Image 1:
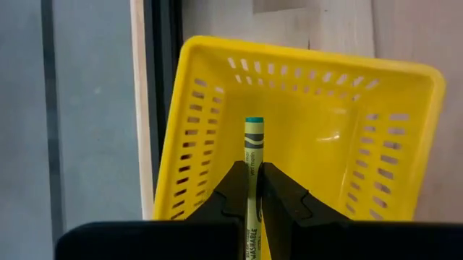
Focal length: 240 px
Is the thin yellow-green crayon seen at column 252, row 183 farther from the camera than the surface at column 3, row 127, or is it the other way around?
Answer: The surface at column 3, row 127
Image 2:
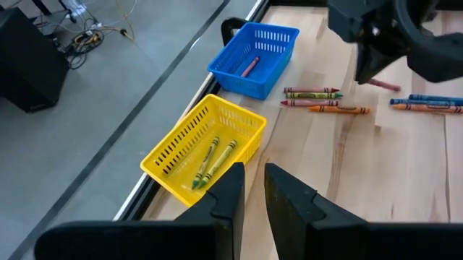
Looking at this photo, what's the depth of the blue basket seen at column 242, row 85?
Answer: 15.7 in
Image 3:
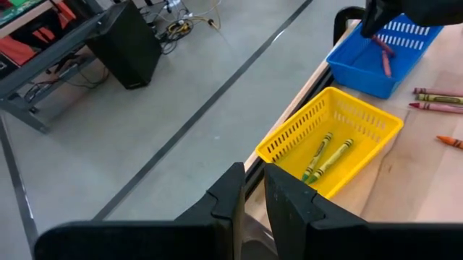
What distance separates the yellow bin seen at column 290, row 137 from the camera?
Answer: 13.7 in
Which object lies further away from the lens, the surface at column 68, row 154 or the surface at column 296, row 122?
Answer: The surface at column 68, row 154
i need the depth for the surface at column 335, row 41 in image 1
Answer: 5.9 in
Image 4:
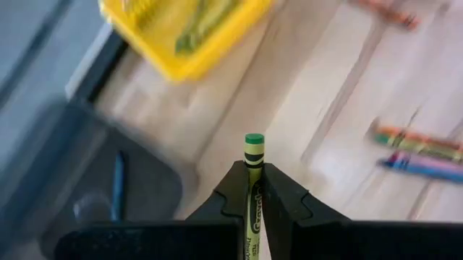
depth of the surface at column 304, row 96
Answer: 9.7 in
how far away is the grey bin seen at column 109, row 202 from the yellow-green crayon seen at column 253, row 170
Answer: 8.9 in
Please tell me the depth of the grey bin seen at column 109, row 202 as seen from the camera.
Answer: 10.1 in
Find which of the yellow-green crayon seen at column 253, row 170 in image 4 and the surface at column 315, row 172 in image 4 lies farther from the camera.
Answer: The surface at column 315, row 172 in image 4
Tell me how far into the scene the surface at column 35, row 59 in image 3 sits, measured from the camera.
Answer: 80.3 in
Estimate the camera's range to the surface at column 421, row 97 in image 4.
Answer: 9.2 in
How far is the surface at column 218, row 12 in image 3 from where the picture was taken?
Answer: 105.2 in
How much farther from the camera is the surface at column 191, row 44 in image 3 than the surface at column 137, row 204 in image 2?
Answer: 82.2 in
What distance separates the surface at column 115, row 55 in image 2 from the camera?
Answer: 86.9 in
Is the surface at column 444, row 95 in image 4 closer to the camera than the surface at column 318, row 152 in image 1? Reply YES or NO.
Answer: NO
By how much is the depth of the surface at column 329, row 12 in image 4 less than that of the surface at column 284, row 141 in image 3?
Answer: 3.6 in
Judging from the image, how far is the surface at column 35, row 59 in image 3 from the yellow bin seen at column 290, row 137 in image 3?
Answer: 101.2 in
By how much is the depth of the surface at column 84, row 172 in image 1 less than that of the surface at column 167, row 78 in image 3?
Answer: 39.0 in
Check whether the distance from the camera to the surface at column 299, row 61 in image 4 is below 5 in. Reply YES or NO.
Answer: NO
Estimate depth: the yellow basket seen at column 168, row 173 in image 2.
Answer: 14.0 in
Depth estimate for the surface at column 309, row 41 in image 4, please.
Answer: 9.9 in
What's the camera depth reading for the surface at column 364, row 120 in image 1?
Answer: 5.5 in
